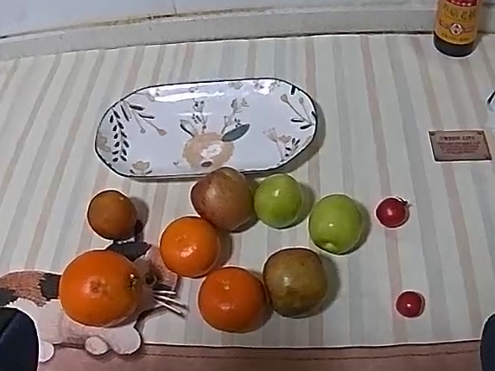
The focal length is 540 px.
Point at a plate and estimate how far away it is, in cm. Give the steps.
Pixel: (207, 128)
Opposite edges: (93, 138), (324, 120)
Size in the image = √((324 − 93)² + (138 − 120)²) = 232 px
Actual size ≈ 28.7 cm
Depth = focal length × actual size ÷ size in the image = 540 × 28.7 ÷ 232 = 66.8 cm
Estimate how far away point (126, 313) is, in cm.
48.4
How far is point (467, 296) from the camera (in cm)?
49.5
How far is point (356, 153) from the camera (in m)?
0.63
